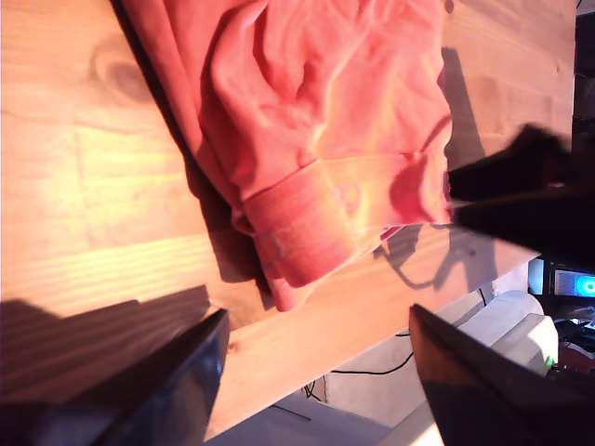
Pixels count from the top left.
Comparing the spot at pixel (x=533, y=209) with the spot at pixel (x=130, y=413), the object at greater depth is the spot at pixel (x=533, y=209).
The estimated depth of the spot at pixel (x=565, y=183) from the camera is 276 millimeters.
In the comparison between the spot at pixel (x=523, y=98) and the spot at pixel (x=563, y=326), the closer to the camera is the spot at pixel (x=523, y=98).
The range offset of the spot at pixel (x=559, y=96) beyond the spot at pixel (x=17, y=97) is 388 millimeters.
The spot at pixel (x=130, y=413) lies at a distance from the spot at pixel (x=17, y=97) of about 95 millimeters.
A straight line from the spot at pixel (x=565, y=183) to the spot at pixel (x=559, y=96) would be 294 millimeters long.
